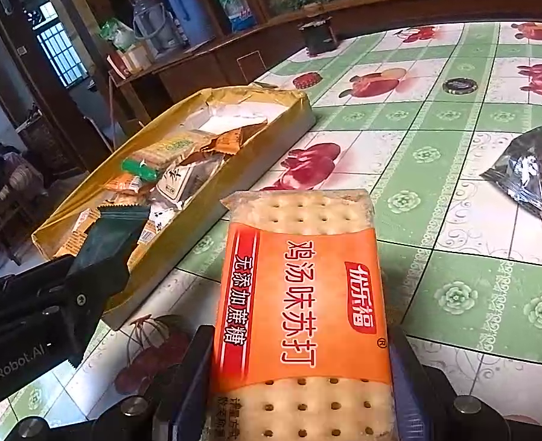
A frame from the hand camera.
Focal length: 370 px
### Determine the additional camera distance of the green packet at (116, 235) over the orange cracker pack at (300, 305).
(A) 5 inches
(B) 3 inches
B

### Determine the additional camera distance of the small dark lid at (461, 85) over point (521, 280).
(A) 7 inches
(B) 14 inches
A

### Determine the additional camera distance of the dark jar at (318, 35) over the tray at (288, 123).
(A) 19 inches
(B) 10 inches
B

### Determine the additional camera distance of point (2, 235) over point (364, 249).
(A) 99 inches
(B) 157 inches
A

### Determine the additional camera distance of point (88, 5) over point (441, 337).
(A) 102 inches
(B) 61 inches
B

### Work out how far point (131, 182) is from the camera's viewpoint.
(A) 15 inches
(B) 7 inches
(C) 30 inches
A

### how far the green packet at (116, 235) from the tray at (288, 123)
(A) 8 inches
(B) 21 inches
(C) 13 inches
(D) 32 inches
A

